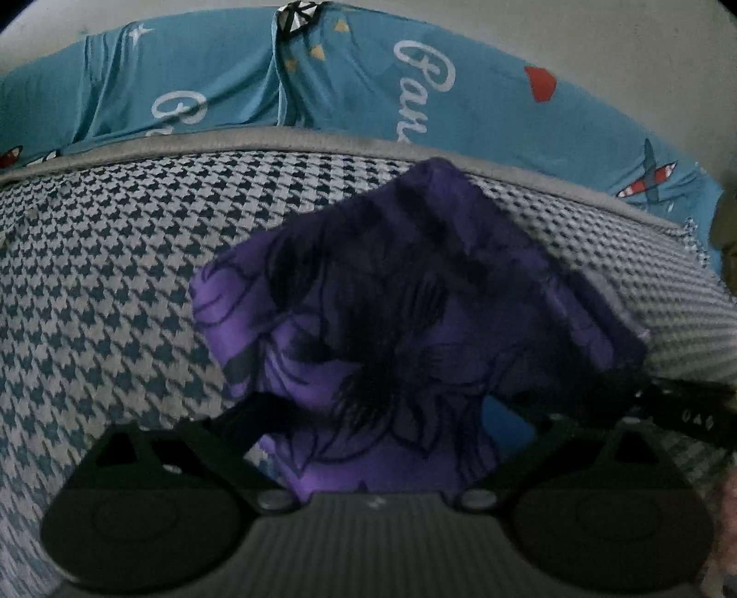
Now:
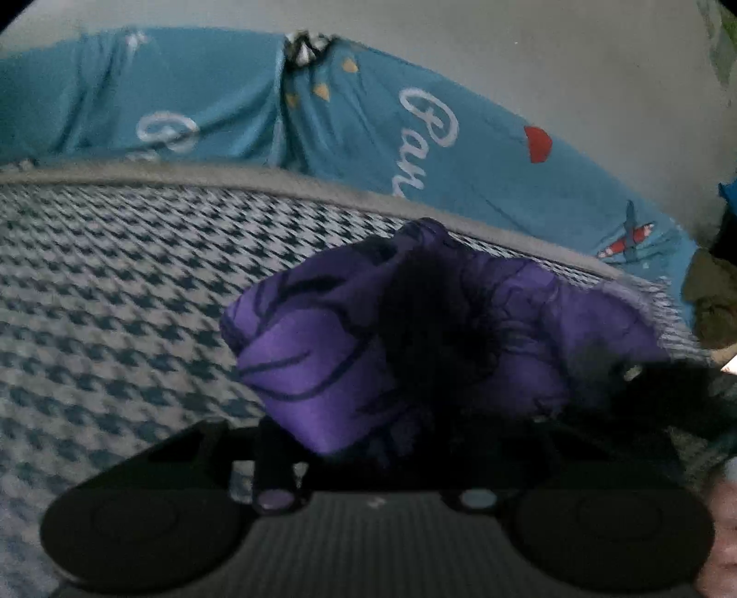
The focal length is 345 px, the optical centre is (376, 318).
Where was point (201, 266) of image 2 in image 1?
[214, 215]
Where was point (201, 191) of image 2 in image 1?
[216, 155]
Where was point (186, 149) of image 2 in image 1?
[198, 120]
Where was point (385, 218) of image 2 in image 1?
[389, 161]
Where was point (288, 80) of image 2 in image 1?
[284, 47]
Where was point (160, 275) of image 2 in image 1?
[178, 227]
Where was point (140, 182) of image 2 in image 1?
[159, 154]
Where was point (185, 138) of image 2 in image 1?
[196, 111]
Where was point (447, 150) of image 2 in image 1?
[447, 94]
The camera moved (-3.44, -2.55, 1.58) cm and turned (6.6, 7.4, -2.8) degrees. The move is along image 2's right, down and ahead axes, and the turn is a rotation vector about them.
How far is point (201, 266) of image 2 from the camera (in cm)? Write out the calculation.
Same point in image 1: (214, 215)
Lens distortion: too large to triangulate
Estimated depth ≈ 22.9 cm
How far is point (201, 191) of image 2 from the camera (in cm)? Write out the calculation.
Same point in image 1: (216, 155)
Lens distortion: too large to triangulate
Estimated depth ≈ 29.1 cm
